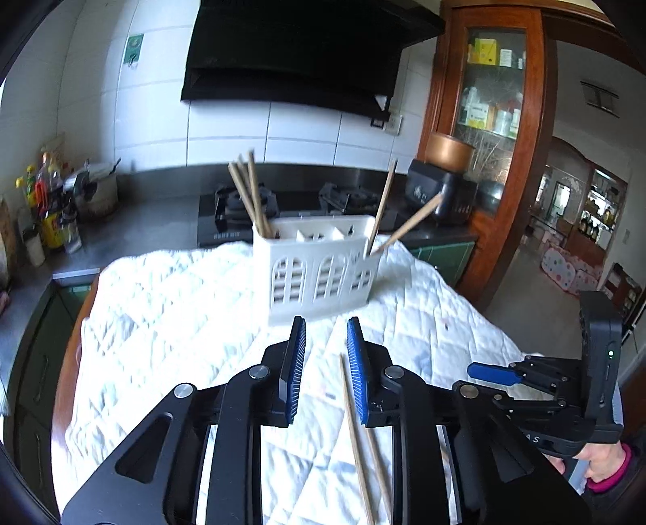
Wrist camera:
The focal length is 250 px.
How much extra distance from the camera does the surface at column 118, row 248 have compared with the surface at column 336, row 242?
17.0 centimeters

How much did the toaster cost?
The photo doesn't show what the toaster cost, so I can't tell.

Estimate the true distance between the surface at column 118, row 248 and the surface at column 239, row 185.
48.7 centimeters

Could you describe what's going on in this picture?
In a kitchen, black grippers reach toward wooden sticks lying on a white quilted cloth, with more sticks standing in a white basket and a hand holding a gripper device at the right.

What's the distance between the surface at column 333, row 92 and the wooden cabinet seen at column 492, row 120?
78.2 centimeters

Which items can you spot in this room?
I can see a white plastic basket, wooden sticks, a quilted cloth, a gas stove, a range hood, bottles, a toaster, cabinets, black grippers and part of a person's hand.

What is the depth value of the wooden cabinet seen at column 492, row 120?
86.7 centimeters

